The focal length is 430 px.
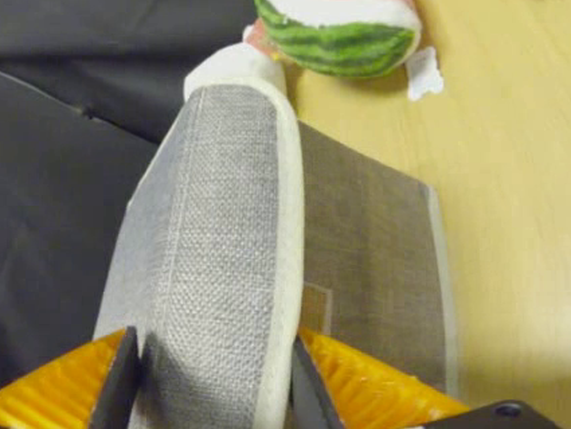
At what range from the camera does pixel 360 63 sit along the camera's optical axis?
1.179 feet

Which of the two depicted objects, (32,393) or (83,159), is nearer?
(32,393)

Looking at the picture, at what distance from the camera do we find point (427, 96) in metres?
0.363

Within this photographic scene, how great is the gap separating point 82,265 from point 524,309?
913 mm

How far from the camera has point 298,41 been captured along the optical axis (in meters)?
0.369

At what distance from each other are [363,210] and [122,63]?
81.4 cm

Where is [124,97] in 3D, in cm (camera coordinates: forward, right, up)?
(94.5, -38.2, 31.3)

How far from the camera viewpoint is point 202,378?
12.6 cm

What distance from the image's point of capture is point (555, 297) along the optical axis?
221 mm

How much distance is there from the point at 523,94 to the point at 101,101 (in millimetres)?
948

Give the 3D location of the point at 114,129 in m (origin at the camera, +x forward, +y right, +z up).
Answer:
(0.998, -0.422, 0.233)

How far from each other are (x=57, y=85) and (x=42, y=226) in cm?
39.7

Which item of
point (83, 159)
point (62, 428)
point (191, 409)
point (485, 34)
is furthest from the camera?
point (83, 159)

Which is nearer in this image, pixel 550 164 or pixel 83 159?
pixel 550 164

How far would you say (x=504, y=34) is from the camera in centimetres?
30.4

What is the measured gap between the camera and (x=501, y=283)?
25.7cm

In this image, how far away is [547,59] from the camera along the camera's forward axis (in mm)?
267

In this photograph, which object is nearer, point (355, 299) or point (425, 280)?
point (355, 299)

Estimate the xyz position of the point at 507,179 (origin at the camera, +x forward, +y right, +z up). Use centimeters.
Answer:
(27.9, 15.8, 2.1)

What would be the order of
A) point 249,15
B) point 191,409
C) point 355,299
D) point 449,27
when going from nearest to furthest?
point 191,409 → point 355,299 → point 449,27 → point 249,15

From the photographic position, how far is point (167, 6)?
71.0 centimetres

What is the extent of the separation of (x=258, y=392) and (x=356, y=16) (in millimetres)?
323

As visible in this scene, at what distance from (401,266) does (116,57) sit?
0.837 metres
